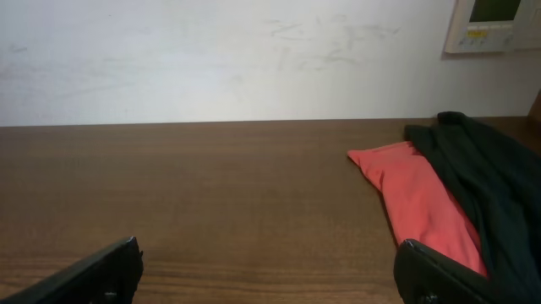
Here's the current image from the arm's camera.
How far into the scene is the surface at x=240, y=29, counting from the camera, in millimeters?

549 mm

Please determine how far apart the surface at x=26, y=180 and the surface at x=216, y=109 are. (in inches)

14.4 in

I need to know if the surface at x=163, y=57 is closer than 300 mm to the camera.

No

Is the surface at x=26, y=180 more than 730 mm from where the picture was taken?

No

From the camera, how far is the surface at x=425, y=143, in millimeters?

503 mm

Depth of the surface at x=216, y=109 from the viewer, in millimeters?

629 mm

